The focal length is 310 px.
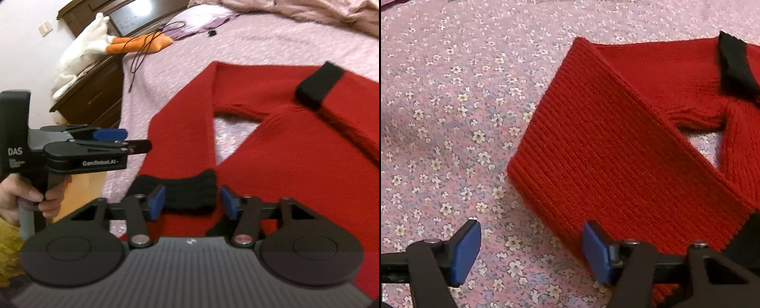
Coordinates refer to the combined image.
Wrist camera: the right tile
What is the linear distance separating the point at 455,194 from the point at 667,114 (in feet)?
0.589

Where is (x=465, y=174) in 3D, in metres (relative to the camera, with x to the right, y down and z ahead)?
(-0.086, 0.017, 0.243)

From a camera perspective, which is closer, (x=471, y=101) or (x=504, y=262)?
(x=504, y=262)

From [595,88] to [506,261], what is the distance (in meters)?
0.137

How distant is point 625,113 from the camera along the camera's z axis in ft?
0.679

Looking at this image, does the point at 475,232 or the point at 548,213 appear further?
the point at 548,213

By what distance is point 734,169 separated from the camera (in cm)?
20.9

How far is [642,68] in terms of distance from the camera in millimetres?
280

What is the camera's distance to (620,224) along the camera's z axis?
17.0 centimetres

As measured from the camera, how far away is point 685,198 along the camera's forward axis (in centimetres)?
17.4

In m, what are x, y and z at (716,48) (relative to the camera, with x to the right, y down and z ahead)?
(0.179, -0.126, 0.325)

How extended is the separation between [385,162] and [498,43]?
0.617 ft

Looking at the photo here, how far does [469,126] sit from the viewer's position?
25.7cm

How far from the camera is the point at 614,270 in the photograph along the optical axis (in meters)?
0.099

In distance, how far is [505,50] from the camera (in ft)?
1.079

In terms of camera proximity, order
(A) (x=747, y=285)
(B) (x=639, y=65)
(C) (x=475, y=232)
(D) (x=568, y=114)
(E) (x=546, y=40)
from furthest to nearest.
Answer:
(E) (x=546, y=40) → (B) (x=639, y=65) → (D) (x=568, y=114) → (C) (x=475, y=232) → (A) (x=747, y=285)

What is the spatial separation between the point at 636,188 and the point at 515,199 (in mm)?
91
